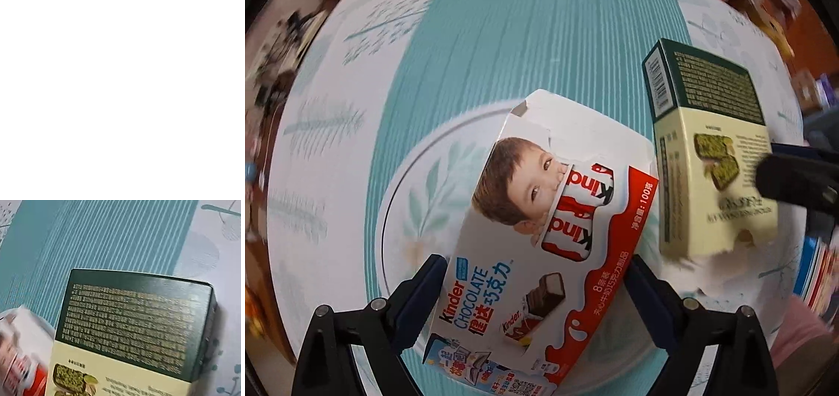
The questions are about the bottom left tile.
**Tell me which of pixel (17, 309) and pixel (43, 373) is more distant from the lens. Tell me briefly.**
Pixel (17, 309) is farther.

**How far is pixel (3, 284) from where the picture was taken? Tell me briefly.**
23.2 centimeters, roughly.

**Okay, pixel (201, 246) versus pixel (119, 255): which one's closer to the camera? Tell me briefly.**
Pixel (201, 246) sits closer.

